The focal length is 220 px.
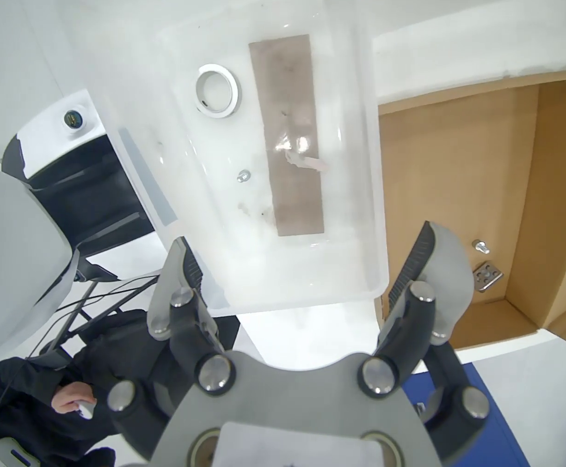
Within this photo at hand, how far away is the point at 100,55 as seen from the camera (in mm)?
154

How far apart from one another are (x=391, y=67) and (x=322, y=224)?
181 millimetres

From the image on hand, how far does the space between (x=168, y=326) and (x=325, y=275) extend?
0.27 m

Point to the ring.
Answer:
(216, 96)

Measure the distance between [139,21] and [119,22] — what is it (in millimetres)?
28

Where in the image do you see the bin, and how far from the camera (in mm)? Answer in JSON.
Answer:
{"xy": [315, 287], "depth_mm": 337}

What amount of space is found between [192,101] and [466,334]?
1.494 ft

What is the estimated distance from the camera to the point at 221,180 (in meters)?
0.27

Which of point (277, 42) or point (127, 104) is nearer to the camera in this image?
point (127, 104)

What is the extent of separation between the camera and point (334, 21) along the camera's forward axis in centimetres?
18.7

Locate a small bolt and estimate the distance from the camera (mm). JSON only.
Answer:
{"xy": [243, 176], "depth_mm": 265}

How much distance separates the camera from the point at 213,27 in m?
0.20

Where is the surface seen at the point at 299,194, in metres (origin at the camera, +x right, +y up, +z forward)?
(0.024, 0.047, 0.270)

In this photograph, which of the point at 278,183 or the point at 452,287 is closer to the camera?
the point at 452,287

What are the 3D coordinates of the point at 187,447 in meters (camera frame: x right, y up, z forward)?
(-0.021, -0.048, 0.049)

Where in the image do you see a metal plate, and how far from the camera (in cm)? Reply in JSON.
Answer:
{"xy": [487, 277], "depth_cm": 28.3}

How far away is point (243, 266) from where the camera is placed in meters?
0.33

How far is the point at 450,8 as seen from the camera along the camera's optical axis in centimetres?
17.3

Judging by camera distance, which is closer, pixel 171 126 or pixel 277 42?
pixel 277 42

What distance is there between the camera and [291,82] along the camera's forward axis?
0.21 m

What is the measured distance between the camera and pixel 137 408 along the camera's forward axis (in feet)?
0.22
